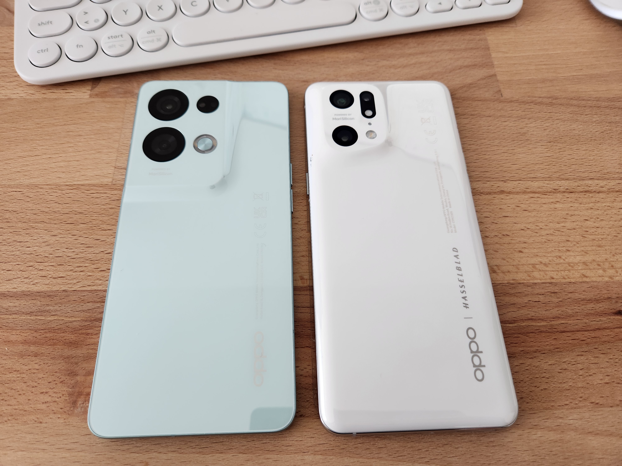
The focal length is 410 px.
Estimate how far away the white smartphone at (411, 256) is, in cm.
18.1
